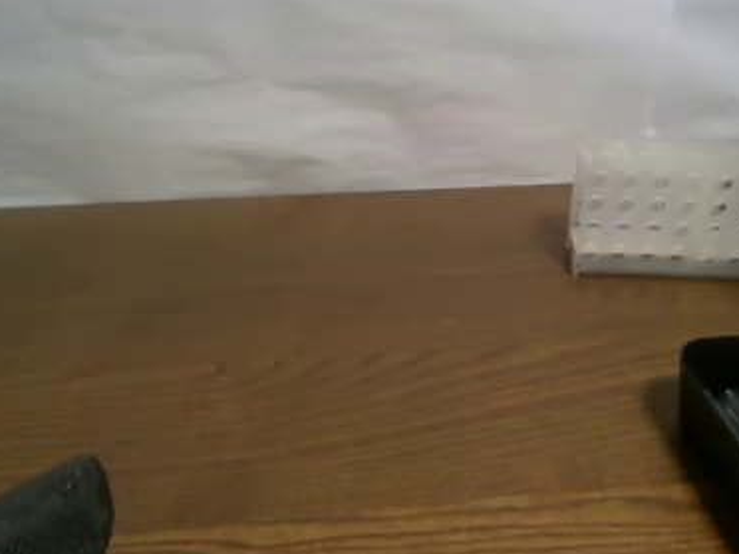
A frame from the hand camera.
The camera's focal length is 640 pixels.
Q1. The spot at pixel [553, 533] and the spot at pixel [376, 145]: which one is nearer to the camera?
A1. the spot at pixel [553, 533]

Q2. The spot at pixel [259, 489] and the spot at pixel [388, 316]: which one is nearer to the camera?
A2. the spot at pixel [259, 489]

Q3. The spot at pixel [499, 265] and the spot at pixel [106, 497]: which one is nearer to the camera?
A3. the spot at pixel [106, 497]

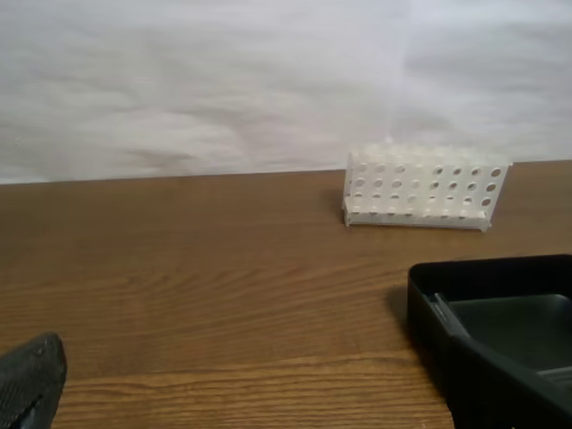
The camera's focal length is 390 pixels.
Q4. The spot at pixel [254, 328] and the spot at pixel [436, 223]: which one is nearer to the camera?
A4. the spot at pixel [254, 328]

Q5. The spot at pixel [315, 238] and the spot at pixel [305, 32]: which one is nearer to the camera?
A5. the spot at pixel [315, 238]

Q6. The spot at pixel [539, 54] and the spot at pixel [472, 211]: which one is nearer to the camera?
A6. the spot at pixel [472, 211]

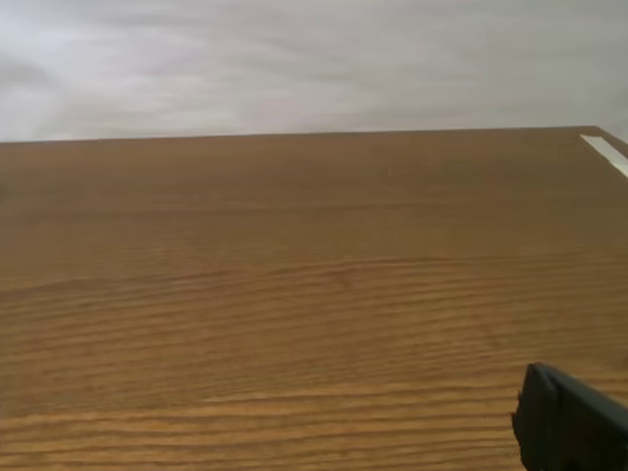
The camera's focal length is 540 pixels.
Q7. The spot at pixel [532, 432] and the spot at pixel [309, 172]: which one is nearer to the camera?
A7. the spot at pixel [532, 432]

Q8. The spot at pixel [288, 144] and the spot at pixel [2, 412]: which one is nearer to the camera?
A8. the spot at pixel [2, 412]

Q9. The spot at pixel [245, 209] and the spot at pixel [212, 405]: which one is nearer to the camera?
A9. the spot at pixel [212, 405]

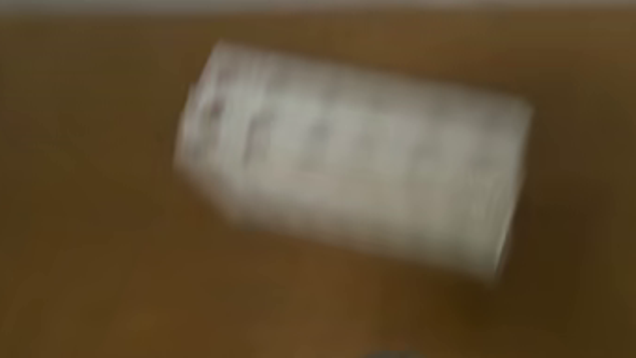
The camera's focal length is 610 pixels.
Q10. The spot at pixel [82, 105] and the spot at pixel [25, 334]: which one is nearer to the camera?
A10. the spot at pixel [25, 334]

Q11. The spot at pixel [394, 181] and the spot at pixel [342, 25]: which one is nearer to the camera?
A11. the spot at pixel [394, 181]

Q12. The spot at pixel [379, 79] and the spot at pixel [511, 228]: which one is nearer to the camera?
A12. the spot at pixel [511, 228]

